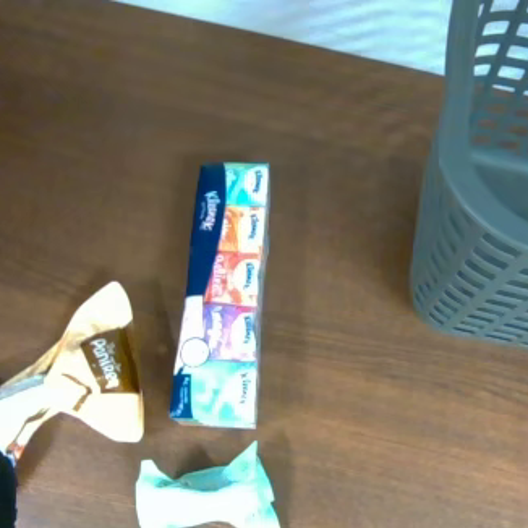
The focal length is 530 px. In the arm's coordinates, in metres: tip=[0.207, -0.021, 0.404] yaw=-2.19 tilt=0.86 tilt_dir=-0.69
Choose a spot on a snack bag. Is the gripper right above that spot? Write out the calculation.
Snack bag: at (80, 383)
Spot straight below the gripper: (271, 506)
Offset right in the image: about -0.173 m
Offset up in the image: about 0.099 m
Image right, in the arm's axes = (cos(yaw), sin(yaw)) = (cos(-2.19), sin(-2.19)) = (-0.580, -0.814)
Image up, in the arm's axes = (-sin(yaw), cos(yaw)) = (0.814, -0.580)
Move = offset right * image right + offset up * image up = -0.173 * (-0.580, -0.814) + 0.099 * (0.814, -0.580) = (0.181, 0.083) m
Goal = tip + move = (0.207, -0.021) + (0.181, 0.083) = (0.388, 0.062) m
Length of the move = sqrt(0.181^2 + 0.083^2) = 0.199 m
Lined up (within 0.02 m)? 0.199 >= 0.02, so no
